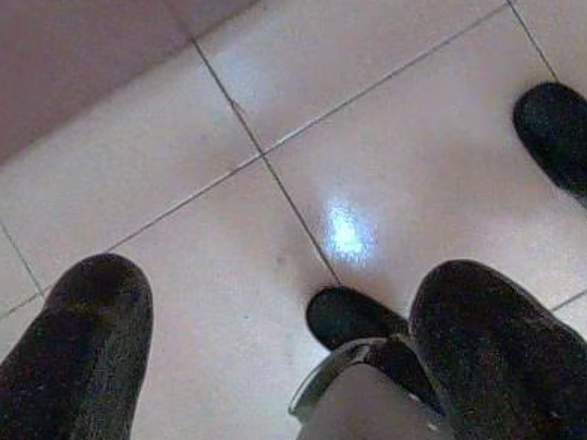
- How far would I have to move to get from the spot at pixel x=89, y=403 to the spot at pixel x=17, y=270 in a straight line?
A. 33.3 centimeters
B. 124.9 centimeters
C. 64.5 centimeters
D. 241.8 centimeters
- C
- The spot at pixel x=288, y=371 from the spot at pixel x=23, y=300, distance?
A. 30.2 centimeters
B. 56.3 centimeters
- A
- What distance separates the spot at pixel x=400, y=196 from the spot at pixel x=243, y=0?
A. 25.4 centimeters
B. 123.2 centimeters
C. 72.8 centimeters
D. 43.0 centimeters
- A
